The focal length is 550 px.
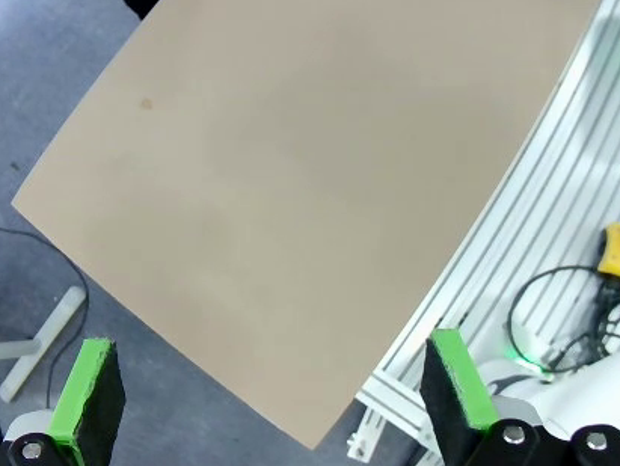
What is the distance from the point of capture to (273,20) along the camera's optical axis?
31.22 inches

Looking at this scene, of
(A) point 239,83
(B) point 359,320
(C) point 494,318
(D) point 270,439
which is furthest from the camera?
(D) point 270,439

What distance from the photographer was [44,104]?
1.776 m

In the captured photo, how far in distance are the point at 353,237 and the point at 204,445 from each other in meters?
1.158

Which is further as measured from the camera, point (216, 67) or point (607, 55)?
point (607, 55)

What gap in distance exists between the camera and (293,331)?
2.398ft

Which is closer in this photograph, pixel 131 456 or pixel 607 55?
pixel 607 55

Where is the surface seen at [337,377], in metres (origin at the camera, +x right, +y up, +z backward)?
(0.038, -0.194, -0.717)

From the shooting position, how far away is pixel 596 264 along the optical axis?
2.771 feet

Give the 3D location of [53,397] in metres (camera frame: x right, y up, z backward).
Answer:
(-0.852, -0.567, -1.654)

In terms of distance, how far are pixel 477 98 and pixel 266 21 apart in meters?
0.338

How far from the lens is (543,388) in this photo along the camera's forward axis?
1.908 feet

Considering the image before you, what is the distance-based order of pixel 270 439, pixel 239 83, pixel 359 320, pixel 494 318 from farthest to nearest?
pixel 270 439 > pixel 494 318 > pixel 239 83 > pixel 359 320

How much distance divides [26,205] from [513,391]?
0.761 metres

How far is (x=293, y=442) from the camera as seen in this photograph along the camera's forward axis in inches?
62.95

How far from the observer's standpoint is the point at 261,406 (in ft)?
2.368

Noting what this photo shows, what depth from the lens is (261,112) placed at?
30.49 inches

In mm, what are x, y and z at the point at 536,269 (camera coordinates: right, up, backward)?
(373, -63, -853)

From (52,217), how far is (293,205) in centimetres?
37.6

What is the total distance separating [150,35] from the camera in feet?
2.651

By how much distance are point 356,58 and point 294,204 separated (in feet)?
0.772

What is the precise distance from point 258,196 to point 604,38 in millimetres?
715

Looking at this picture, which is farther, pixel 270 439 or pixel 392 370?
pixel 270 439
